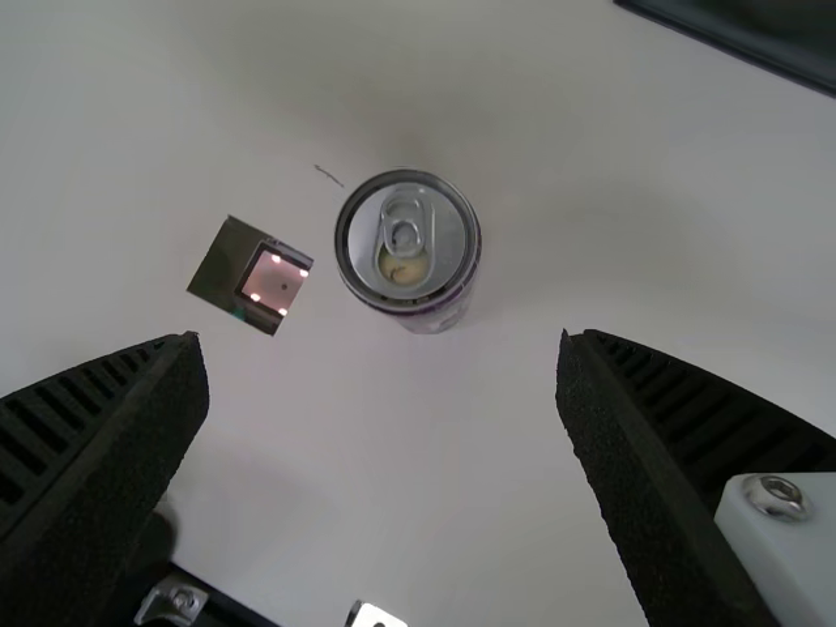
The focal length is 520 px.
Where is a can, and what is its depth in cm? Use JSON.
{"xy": [408, 235], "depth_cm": 19.9}
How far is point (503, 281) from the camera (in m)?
0.34
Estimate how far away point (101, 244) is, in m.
0.35
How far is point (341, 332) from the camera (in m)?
0.34
